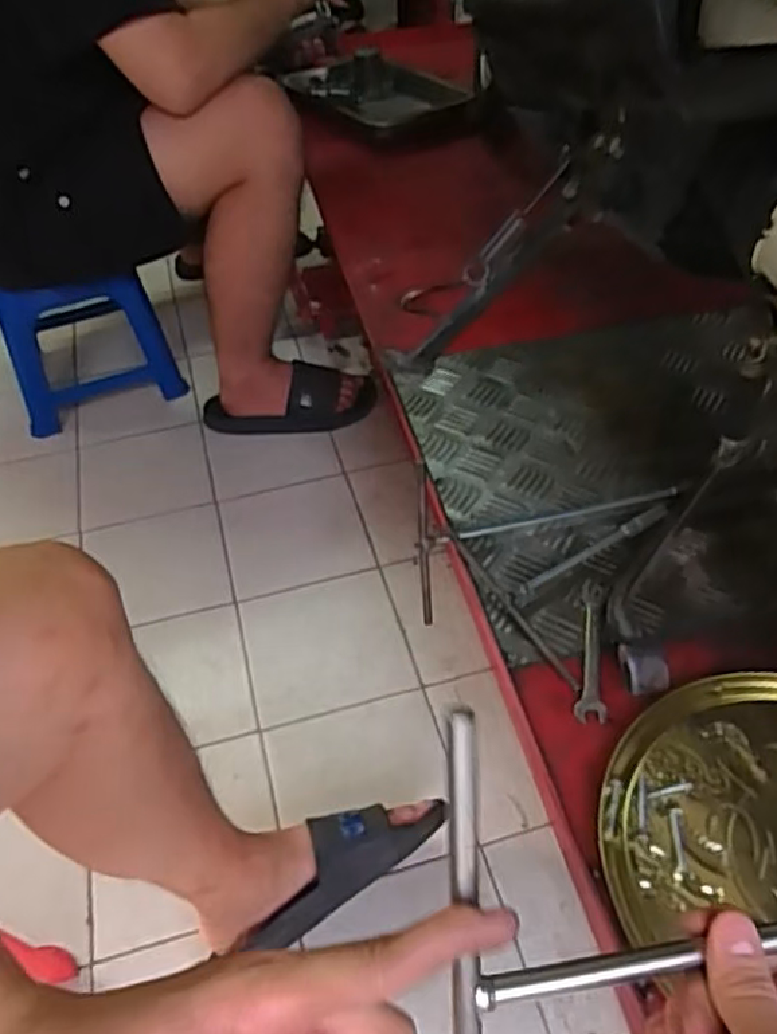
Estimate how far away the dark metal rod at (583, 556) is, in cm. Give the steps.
Opposite edges: (519, 595), (667, 506)
Physical size across the view: about 14.5 cm
Apparent size = sqrt((667 - 519)^2 + (595 - 506)^2) = 173 px
Focal length: about 810 px
Distance = focal length * physical size / apparent size = 810 * 14.5 / 173 = 67.9 cm
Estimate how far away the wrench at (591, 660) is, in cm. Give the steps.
Opposite edges: (590, 579), (589, 719)
Physical size across the view: about 10.7 cm
Apparent size = sqrt((590 - 589)^2 + (719 - 579)^2) = 140 px
Distance = focal length * physical size / apparent size = 810 * 10.7 / 140 = 61.9 cm
